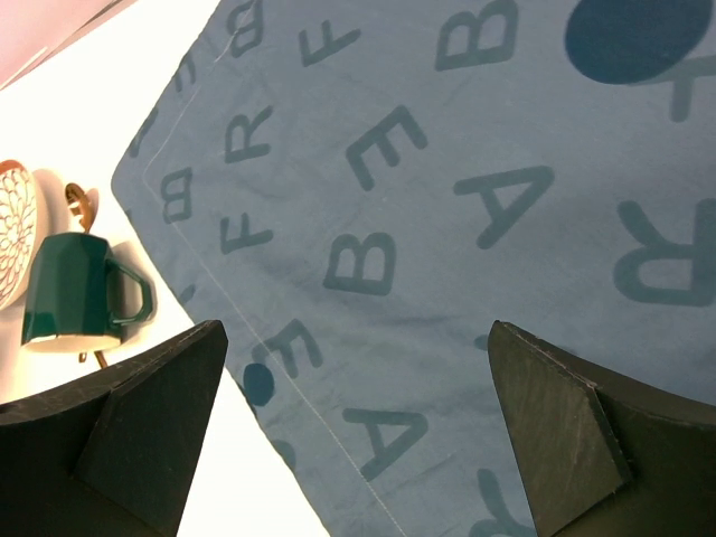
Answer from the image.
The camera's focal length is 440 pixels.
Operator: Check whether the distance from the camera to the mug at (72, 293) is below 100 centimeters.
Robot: Yes
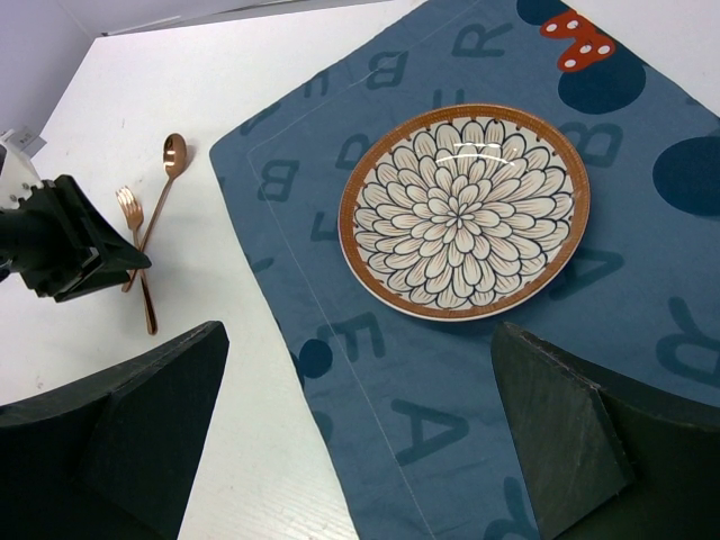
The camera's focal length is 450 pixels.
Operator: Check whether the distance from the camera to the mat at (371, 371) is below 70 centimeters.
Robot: Yes
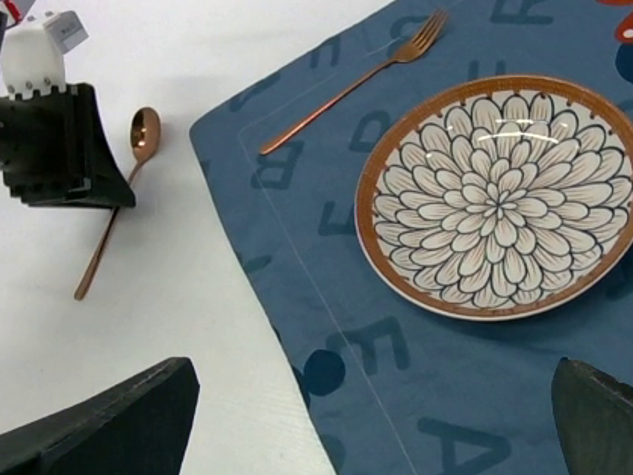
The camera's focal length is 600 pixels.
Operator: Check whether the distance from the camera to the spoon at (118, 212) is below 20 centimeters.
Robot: No
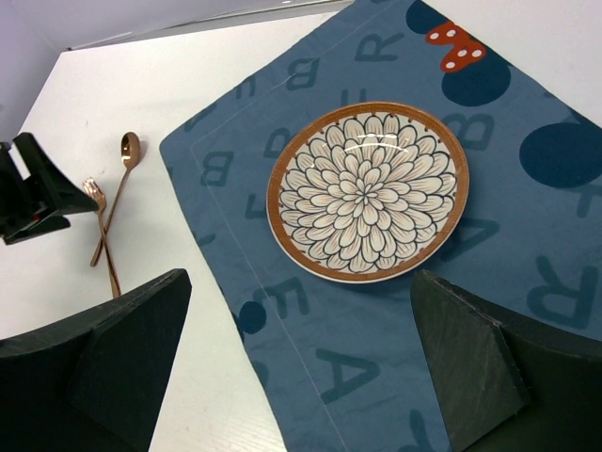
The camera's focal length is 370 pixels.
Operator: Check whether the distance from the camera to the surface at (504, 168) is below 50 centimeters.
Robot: Yes
